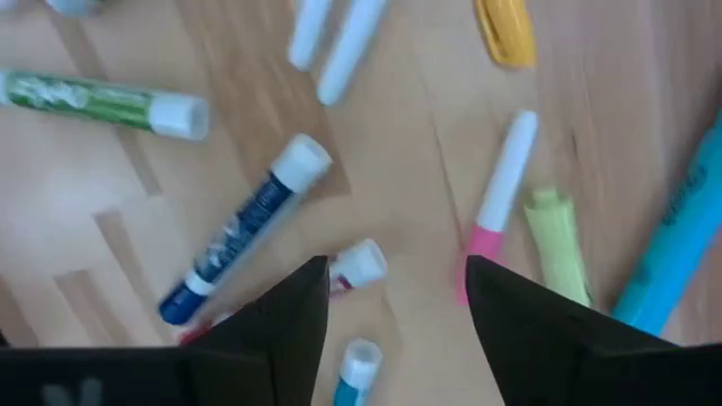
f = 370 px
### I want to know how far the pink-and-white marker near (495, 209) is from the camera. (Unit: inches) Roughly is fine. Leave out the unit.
6

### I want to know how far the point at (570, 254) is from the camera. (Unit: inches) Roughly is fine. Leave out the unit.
6

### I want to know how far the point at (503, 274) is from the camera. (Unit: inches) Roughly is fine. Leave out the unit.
4

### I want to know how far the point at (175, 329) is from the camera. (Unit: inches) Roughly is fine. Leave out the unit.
8

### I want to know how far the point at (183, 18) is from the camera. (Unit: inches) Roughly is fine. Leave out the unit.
6

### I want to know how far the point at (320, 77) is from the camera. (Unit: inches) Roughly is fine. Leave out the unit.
6

